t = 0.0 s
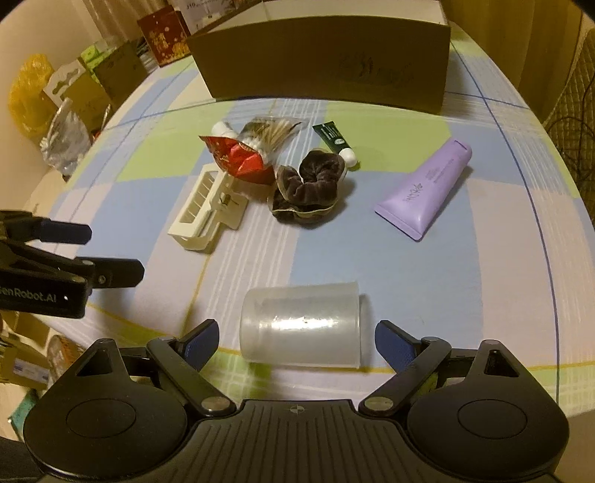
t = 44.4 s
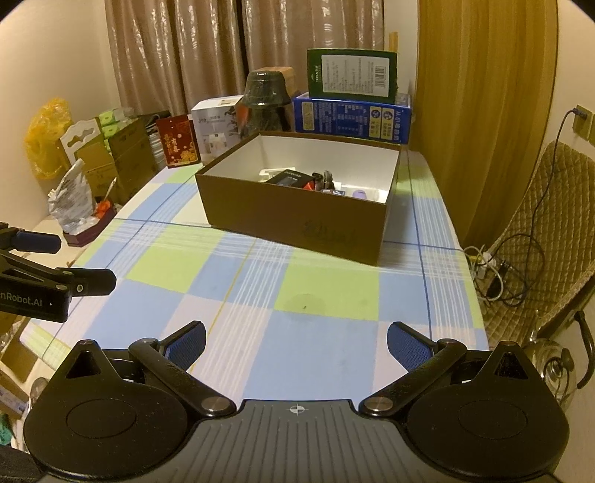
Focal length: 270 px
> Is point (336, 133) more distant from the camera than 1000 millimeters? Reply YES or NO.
NO
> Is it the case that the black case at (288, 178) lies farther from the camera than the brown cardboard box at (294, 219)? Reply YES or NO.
YES
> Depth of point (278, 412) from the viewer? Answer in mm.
55
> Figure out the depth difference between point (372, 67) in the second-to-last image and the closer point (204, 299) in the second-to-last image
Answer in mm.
38
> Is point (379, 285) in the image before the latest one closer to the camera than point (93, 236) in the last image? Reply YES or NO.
YES
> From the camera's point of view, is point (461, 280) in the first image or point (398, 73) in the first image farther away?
point (398, 73) in the first image
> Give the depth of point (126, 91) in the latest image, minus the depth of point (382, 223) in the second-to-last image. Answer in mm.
1273
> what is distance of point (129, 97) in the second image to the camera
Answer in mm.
1526
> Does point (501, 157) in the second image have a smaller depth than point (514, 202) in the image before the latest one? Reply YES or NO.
NO
